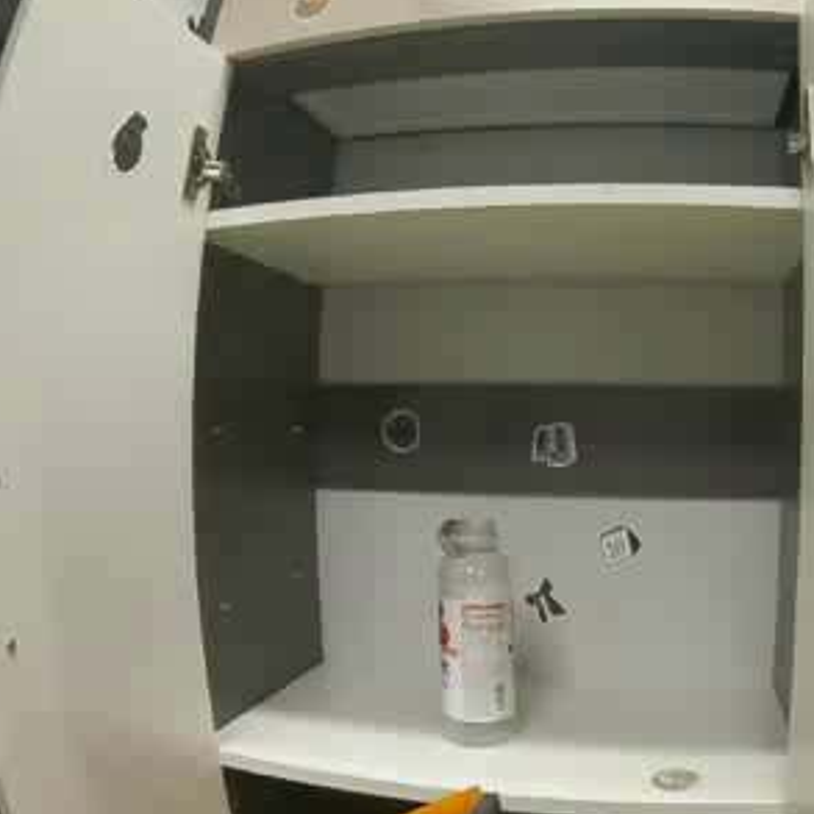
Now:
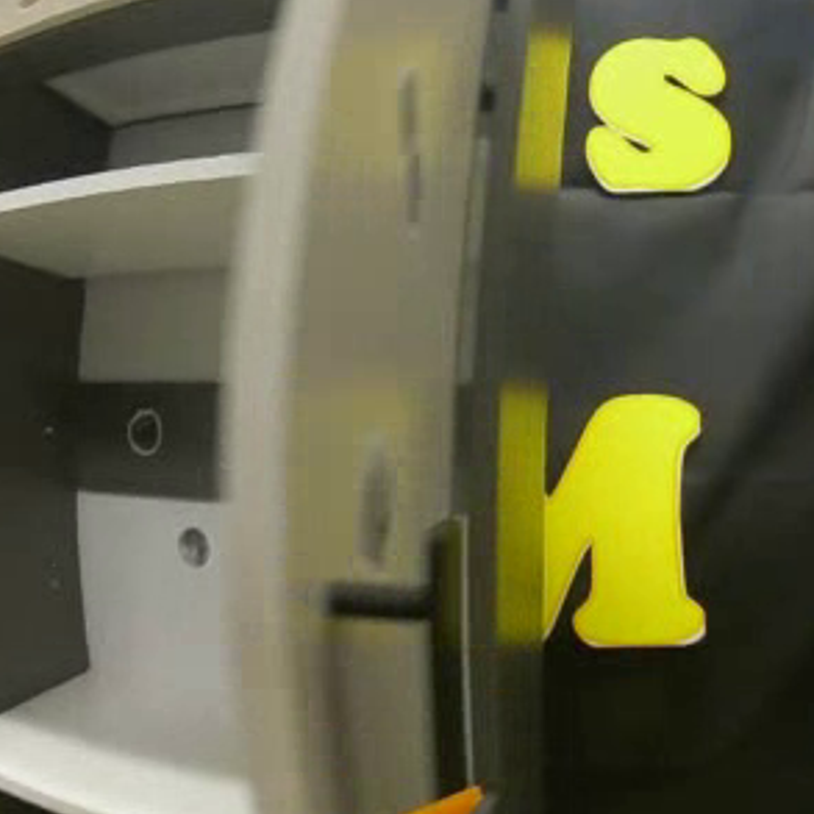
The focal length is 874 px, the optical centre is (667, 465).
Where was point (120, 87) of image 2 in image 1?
[373, 103]
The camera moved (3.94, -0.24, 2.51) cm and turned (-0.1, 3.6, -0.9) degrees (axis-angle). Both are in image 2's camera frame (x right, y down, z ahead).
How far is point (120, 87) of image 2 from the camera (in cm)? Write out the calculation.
Match in image 1: (373, 103)
Lens distortion: too large to triangulate
Depth by eye ≈ 13.4 cm
